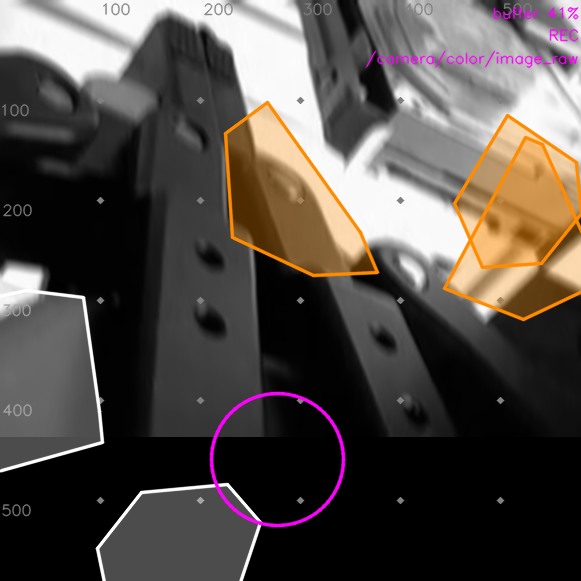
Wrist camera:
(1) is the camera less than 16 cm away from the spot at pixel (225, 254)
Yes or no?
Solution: Yes
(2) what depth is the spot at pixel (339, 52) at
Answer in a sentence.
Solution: Relative to the camera, the spot at pixel (339, 52) sits at a depth of 25.7 cm.
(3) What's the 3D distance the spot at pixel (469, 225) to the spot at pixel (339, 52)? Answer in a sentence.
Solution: Taking depth into account, the spot at pixel (469, 225) and the spot at pixel (339, 52) are 22.6 cm apart.
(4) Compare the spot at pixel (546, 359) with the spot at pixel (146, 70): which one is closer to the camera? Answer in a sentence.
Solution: Between the spot at pixel (546, 359) and the spot at pixel (146, 70), the lens is nearest to the spot at pixel (146, 70).
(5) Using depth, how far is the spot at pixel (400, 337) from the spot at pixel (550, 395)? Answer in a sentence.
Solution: The spot at pixel (400, 337) and the spot at pixel (550, 395) sit about 2.4 cm from each other.
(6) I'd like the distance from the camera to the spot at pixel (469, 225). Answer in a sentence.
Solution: The camera depth at the spot at pixel (469, 225) is 46.6 cm.
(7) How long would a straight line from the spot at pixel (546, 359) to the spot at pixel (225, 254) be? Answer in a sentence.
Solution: The segment joining the spot at pixel (546, 359) and the spot at pixel (225, 254) has a length of 173.2 cm.
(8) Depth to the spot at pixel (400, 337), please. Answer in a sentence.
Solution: The image puts the spot at pixel (400, 337) at a depth of 10.4 cm.
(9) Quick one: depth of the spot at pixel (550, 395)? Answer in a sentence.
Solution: The spot at pixel (550, 395) has a depth from the camera of 11.7 cm.
